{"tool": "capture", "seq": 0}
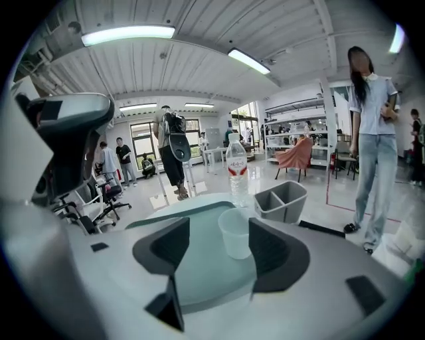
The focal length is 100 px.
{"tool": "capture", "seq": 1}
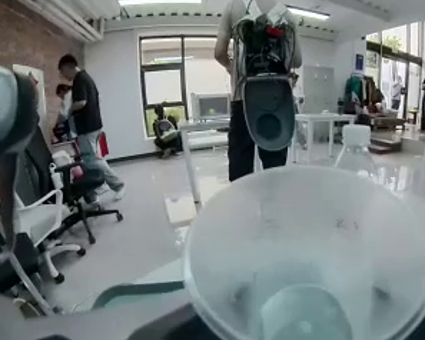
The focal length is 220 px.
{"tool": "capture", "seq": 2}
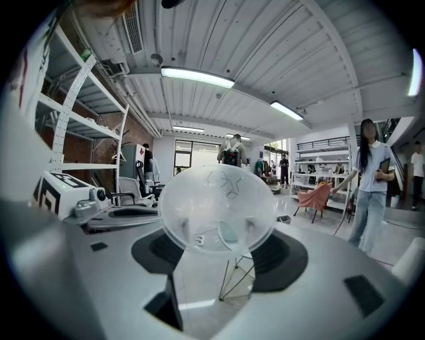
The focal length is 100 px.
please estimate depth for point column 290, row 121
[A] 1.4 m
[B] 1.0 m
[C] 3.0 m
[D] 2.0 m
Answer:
[C] 3.0 m
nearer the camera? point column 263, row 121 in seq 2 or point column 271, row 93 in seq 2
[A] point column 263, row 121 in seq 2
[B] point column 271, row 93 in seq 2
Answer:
[B] point column 271, row 93 in seq 2
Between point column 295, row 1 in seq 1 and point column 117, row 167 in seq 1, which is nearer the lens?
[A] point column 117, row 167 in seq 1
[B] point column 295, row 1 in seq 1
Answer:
[B] point column 295, row 1 in seq 1
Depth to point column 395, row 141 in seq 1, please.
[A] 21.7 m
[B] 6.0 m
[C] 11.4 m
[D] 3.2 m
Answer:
[D] 3.2 m
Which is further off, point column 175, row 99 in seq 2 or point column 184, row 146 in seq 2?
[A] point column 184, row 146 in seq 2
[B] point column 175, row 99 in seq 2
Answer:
[A] point column 184, row 146 in seq 2
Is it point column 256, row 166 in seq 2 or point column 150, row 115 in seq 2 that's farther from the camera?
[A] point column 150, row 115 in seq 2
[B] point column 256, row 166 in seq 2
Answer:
[B] point column 256, row 166 in seq 2
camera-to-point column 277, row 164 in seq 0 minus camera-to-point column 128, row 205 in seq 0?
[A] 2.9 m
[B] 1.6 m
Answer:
[B] 1.6 m
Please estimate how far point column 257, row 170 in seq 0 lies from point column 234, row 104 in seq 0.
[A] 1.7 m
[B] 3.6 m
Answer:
[B] 3.6 m
